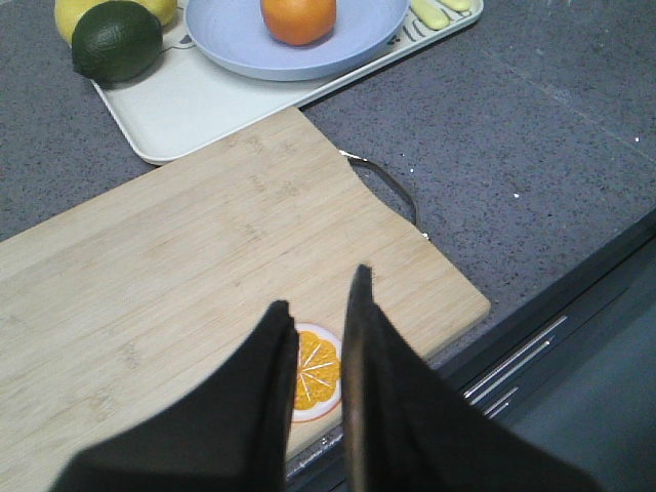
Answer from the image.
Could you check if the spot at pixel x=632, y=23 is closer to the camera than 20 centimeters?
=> No.
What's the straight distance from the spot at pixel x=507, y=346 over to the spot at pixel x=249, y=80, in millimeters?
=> About 328 millimeters.
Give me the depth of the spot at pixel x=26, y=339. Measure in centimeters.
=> About 31.5 centimeters.
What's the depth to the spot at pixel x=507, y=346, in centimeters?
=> About 39.5 centimeters.
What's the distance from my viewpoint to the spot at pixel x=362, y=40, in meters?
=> About 0.506 meters.
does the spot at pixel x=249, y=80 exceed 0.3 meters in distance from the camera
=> Yes.
